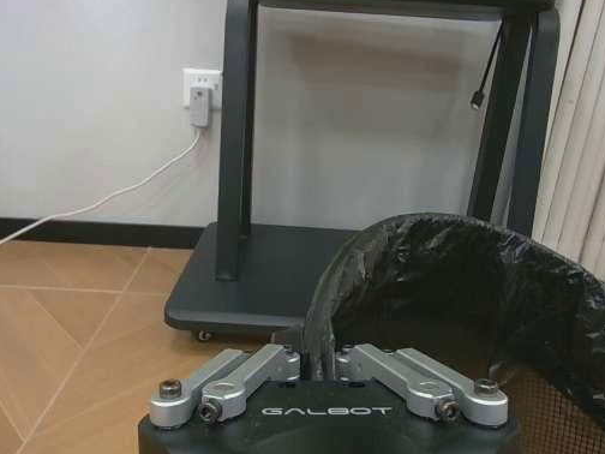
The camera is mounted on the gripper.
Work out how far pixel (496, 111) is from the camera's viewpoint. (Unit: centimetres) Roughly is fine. 97 centimetres.
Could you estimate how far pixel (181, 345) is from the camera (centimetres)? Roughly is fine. 81 centimetres.
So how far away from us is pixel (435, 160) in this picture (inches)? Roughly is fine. 45 inches.
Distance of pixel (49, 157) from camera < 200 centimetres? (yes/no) Yes.
